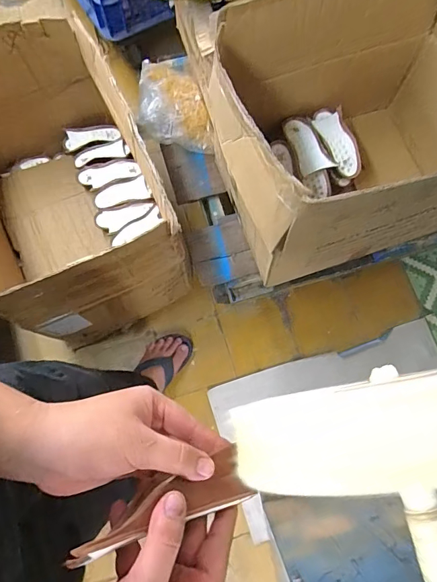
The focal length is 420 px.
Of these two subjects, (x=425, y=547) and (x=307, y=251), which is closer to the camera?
(x=425, y=547)

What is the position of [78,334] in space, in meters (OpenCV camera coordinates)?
(-0.381, 0.119, 1.140)

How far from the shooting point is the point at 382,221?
0.79 metres

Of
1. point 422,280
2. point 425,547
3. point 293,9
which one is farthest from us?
point 422,280

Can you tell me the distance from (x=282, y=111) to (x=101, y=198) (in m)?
0.60

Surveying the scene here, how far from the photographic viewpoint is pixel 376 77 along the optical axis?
99.6 centimetres

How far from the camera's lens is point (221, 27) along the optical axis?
69.0cm

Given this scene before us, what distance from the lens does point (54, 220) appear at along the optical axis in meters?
1.29

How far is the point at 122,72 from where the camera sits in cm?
154.6

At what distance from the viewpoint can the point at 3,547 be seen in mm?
412

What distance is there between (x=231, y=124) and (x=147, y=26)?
2.899ft

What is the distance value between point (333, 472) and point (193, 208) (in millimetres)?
921

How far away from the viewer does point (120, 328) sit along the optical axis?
1216 mm

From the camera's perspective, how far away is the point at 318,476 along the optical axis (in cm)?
26.6

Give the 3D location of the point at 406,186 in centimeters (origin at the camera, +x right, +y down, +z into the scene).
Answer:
(28.2, -15.7, 62.7)

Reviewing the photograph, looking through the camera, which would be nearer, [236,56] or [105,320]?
[236,56]

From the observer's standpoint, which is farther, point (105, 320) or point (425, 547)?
point (105, 320)

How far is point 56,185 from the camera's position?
131.3cm

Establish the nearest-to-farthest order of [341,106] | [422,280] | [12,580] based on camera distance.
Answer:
[12,580] → [341,106] → [422,280]

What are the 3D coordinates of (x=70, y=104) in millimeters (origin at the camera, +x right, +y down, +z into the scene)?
(-438, -551, 1232)

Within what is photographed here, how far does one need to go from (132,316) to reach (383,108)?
872 millimetres

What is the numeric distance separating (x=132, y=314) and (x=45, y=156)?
2.092 ft

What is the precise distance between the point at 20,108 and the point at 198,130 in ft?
1.76
